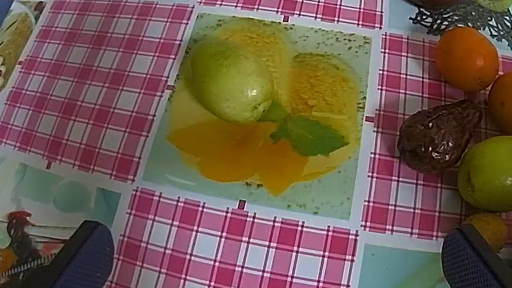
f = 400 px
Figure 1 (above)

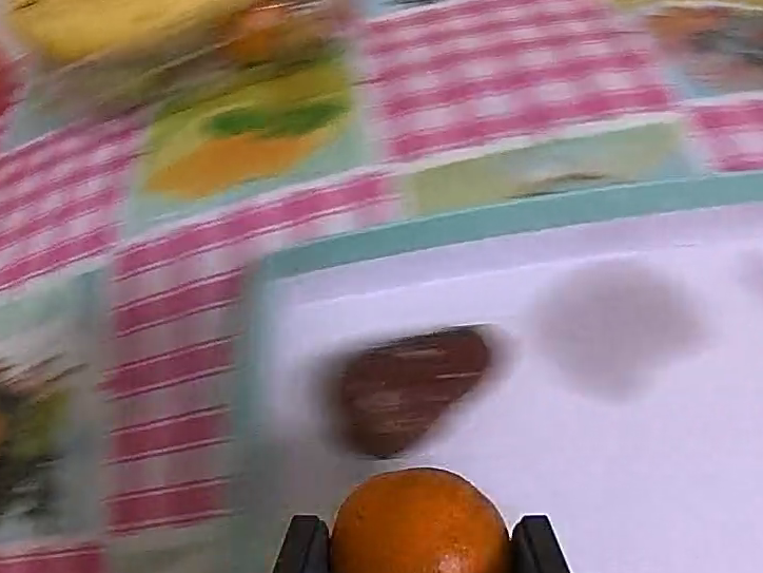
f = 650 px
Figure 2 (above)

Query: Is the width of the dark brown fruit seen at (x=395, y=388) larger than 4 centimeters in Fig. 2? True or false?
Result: False
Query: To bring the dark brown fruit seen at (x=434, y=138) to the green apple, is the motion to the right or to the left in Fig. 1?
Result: left
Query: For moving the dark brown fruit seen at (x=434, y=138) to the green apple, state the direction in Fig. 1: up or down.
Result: up
